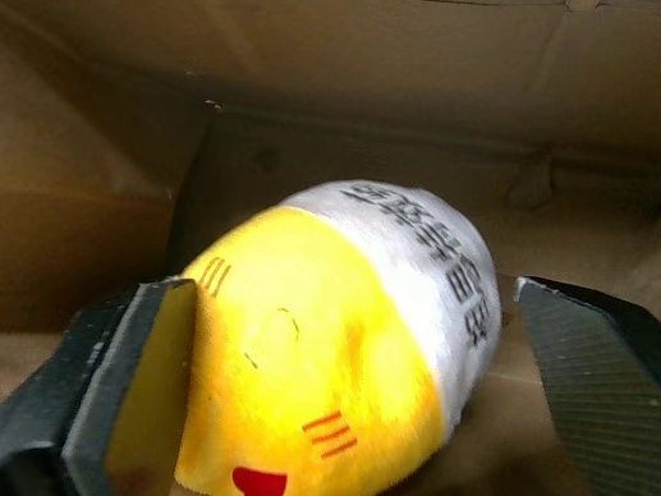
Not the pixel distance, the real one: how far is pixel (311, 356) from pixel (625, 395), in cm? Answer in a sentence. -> The distance of pixel (311, 356) from pixel (625, 395) is about 4.7cm.
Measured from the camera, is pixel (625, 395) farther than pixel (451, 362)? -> No
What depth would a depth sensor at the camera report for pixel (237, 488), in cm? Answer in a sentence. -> Measured from the camera, pixel (237, 488) is 9.0cm away.
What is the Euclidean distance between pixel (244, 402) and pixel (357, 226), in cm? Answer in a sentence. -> A string stretched from pixel (244, 402) to pixel (357, 226) would measure 4.2cm.
